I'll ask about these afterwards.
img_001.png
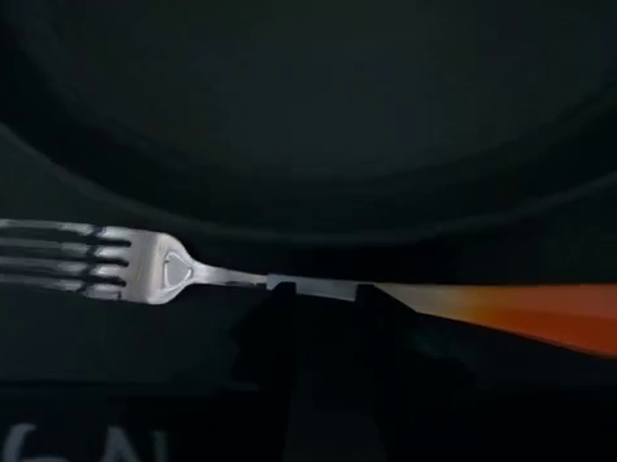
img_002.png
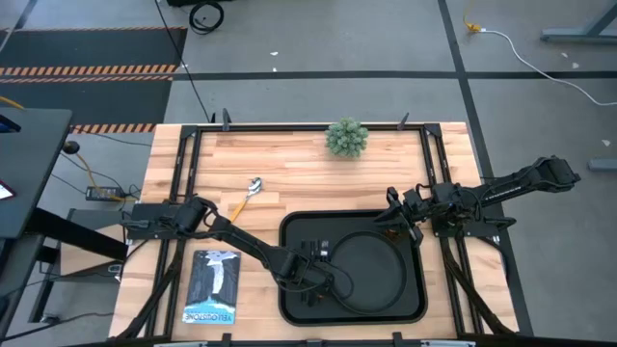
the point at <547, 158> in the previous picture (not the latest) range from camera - 9.9 centimetres.
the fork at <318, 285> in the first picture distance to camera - 11.1 centimetres.
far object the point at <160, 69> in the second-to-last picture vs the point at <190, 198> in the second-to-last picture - The point at <160, 69> in the second-to-last picture.
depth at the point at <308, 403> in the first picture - 10.8 centimetres.
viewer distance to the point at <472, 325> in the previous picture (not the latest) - 10.7 centimetres.
